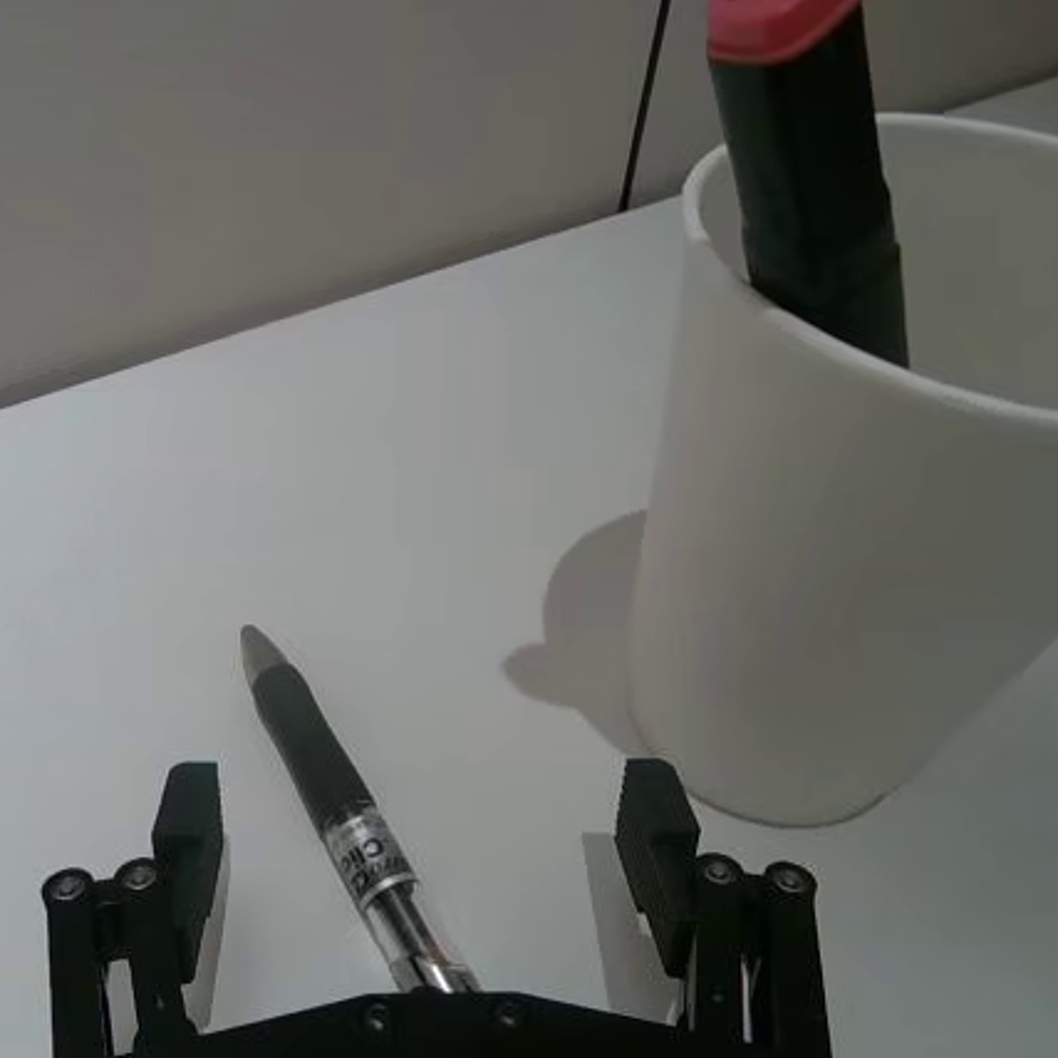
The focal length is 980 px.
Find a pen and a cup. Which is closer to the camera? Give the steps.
Pen: pixel (335, 796), depth ≈ 19.1 cm
Cup: pixel (888, 590), depth ≈ 13.9 cm
Compare the depths: 13.9 < 19.1
Closer: cup
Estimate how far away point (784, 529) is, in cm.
14.1
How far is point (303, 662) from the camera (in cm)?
22.7
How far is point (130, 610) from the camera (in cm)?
23.6
